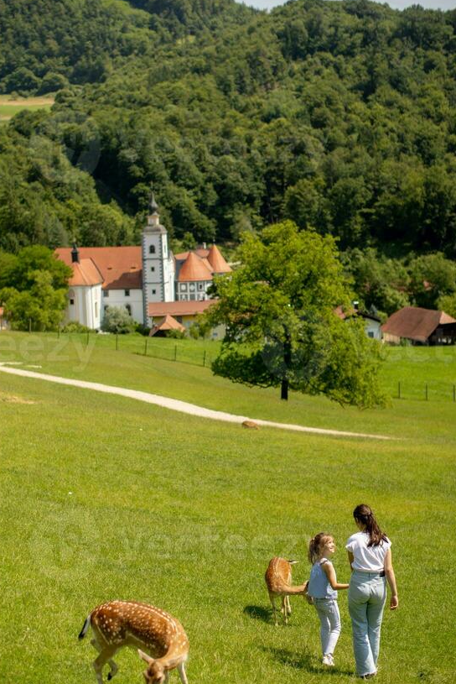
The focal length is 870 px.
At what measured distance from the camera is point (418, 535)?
60.7ft

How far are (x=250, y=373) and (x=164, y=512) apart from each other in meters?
27.0

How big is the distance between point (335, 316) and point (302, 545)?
92.6ft

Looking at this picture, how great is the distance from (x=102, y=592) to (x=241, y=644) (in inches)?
96.3

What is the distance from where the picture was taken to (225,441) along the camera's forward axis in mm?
26821

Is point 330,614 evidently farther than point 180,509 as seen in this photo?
No

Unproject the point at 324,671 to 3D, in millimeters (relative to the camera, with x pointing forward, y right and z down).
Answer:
(10822, 1219, 4147)

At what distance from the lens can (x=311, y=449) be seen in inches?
1074

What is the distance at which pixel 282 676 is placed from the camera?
10476mm

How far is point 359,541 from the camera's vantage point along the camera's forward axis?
406 inches

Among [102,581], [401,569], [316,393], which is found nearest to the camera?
[102,581]

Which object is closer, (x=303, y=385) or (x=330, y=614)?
(x=330, y=614)

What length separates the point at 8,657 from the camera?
10.2 meters

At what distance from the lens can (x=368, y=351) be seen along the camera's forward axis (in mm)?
44017

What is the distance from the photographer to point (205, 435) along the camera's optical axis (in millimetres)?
28037

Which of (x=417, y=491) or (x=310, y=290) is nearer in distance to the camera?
(x=417, y=491)

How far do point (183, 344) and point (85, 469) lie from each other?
56.0m

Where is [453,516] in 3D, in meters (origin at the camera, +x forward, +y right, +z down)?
(20.49, 5.34, 4.14)

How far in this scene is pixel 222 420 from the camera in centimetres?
3548

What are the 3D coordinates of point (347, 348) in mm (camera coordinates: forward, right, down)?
(42949, 5923, 336)

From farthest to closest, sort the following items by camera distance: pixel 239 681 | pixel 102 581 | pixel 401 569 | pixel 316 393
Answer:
pixel 316 393 > pixel 401 569 > pixel 102 581 > pixel 239 681

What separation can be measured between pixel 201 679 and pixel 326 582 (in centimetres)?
213

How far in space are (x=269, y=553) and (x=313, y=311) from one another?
93.6ft
